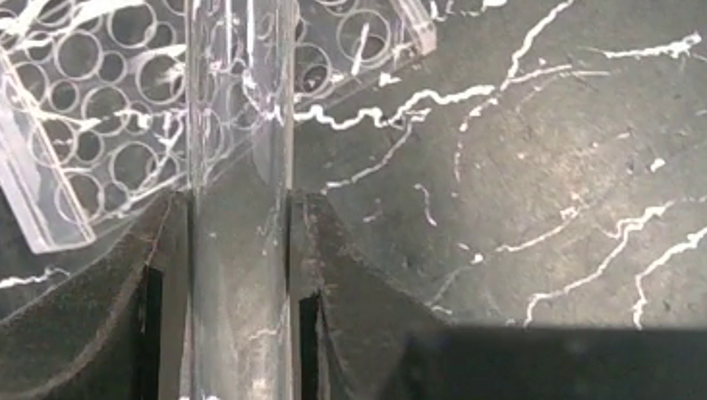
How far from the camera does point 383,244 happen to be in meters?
0.264

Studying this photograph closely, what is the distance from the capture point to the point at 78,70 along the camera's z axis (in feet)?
0.897

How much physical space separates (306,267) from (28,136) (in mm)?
202

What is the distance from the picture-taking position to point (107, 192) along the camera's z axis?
0.272 metres

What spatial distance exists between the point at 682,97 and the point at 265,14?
168 mm

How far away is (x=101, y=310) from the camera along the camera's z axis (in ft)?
0.290

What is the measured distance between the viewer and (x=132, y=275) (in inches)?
3.91

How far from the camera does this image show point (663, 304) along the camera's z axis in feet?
0.839

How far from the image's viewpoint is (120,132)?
27.2cm

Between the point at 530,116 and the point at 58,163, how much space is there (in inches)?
6.04

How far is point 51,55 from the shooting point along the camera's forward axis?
0.274 meters

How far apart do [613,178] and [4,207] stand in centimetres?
19.7

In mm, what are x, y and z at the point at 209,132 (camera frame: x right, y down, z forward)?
(-23, -11, 131)

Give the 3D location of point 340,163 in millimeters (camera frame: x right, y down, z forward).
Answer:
(-5, -12, 265)

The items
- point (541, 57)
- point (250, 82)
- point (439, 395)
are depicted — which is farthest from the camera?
point (541, 57)

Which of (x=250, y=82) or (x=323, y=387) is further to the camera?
(x=250, y=82)

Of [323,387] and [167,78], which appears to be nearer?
[323,387]

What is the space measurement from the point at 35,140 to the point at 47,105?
0.041ft

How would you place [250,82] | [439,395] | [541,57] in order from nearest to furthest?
[439,395] → [250,82] → [541,57]

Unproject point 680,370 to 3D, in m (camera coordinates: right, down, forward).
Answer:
(0.013, 0.007, 0.035)

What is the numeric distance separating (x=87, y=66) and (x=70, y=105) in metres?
0.014

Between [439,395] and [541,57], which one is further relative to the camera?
[541,57]

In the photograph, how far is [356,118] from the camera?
0.866 feet
